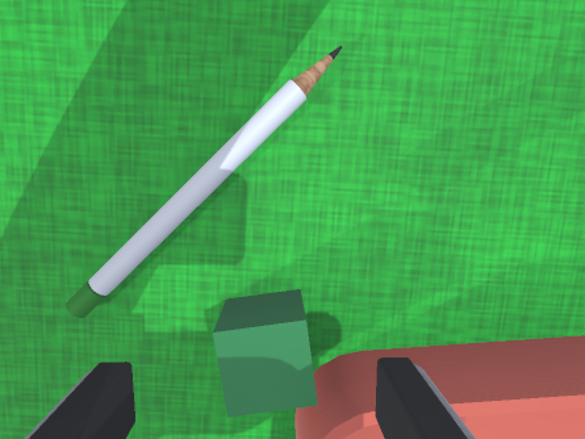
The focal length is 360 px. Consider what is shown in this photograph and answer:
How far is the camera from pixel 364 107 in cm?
13.5

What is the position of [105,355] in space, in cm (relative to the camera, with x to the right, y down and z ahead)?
(-7.6, 5.5, 14.4)

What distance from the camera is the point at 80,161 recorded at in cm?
13.3

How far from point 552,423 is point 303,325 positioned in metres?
0.124

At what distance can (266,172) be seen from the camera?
0.137 metres

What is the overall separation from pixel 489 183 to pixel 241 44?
0.106 m

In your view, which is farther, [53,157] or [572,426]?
[572,426]

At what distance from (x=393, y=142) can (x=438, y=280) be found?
57mm

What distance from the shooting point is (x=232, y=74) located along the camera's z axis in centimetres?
13.2

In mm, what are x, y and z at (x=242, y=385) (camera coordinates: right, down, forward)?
(-16, 54, 116)

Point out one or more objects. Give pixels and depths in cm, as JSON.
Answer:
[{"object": "block", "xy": [264, 354], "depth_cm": 11.5}, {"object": "pen", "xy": [197, 188], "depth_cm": 12.8}]

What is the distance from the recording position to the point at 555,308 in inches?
5.87

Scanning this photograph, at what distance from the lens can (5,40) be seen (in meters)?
0.127

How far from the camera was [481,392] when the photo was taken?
11.8 centimetres

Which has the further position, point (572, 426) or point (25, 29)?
point (572, 426)

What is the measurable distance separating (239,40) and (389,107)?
2.34 inches

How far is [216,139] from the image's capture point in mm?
134
